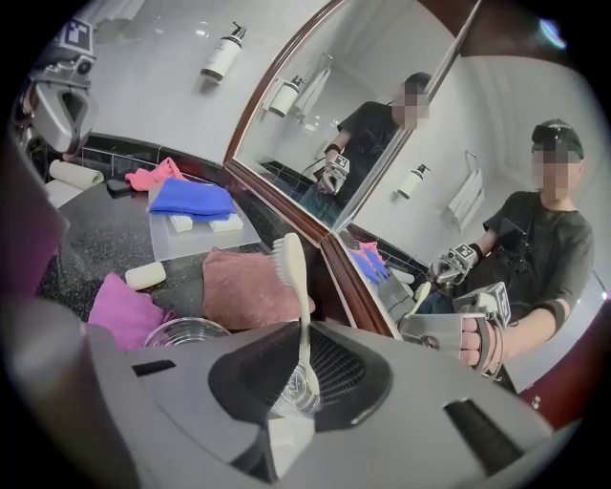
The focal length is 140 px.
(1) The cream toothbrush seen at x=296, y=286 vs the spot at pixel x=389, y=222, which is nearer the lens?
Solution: cream toothbrush seen at x=296, y=286
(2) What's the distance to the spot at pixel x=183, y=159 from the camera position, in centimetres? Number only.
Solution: 32.0
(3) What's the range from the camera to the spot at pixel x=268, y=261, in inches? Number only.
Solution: 11.1
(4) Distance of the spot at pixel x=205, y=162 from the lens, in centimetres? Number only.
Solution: 35.0
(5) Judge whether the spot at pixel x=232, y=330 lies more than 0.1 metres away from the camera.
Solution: Yes.
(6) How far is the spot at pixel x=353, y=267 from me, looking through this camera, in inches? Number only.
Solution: 7.3
